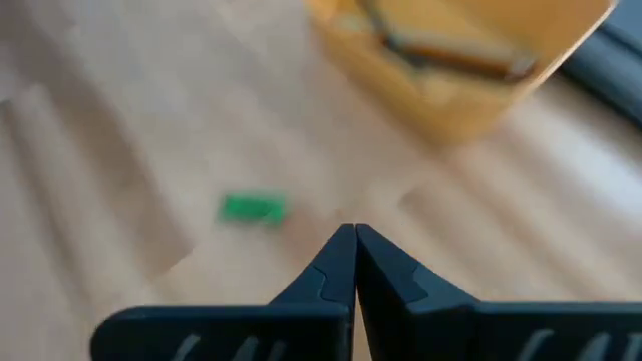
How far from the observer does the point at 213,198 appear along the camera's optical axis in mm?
253

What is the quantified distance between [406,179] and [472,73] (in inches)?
4.68

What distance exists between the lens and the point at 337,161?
0.858ft

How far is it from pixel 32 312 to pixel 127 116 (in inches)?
6.39

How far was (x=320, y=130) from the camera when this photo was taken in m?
0.273

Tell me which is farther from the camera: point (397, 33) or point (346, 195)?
point (397, 33)

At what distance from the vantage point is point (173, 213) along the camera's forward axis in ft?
0.815

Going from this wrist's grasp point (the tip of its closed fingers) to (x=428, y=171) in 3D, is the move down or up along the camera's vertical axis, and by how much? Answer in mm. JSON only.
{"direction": "up", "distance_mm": 25}

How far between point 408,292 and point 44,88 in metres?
0.381

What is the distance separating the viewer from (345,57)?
284 mm

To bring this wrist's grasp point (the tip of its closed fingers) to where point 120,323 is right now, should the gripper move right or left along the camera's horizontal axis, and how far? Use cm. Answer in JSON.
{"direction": "left", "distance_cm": 3.3}

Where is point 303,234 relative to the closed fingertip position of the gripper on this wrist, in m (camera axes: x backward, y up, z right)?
(-0.130, -0.021, -0.028)

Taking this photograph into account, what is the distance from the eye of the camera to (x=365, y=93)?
0.941 feet

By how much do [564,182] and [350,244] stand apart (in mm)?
240

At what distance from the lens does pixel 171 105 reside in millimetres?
288

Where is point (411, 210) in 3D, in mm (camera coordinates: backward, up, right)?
(-244, -22, 63)

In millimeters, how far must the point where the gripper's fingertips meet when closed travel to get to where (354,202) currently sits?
139

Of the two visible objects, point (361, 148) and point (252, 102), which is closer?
point (361, 148)

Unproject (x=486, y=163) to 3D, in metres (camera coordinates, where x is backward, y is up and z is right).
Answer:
(-0.257, 0.013, 0.126)

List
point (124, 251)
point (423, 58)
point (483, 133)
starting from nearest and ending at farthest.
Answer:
point (124, 251), point (483, 133), point (423, 58)

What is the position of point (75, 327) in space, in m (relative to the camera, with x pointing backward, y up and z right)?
(-0.218, -0.100, -0.171)

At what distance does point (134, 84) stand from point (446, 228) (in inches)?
11.76

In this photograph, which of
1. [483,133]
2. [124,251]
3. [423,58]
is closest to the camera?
[124,251]

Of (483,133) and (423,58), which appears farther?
(423,58)

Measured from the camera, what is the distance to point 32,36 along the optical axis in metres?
0.325

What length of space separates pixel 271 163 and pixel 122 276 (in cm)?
13.4

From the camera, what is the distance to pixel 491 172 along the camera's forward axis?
25.4cm
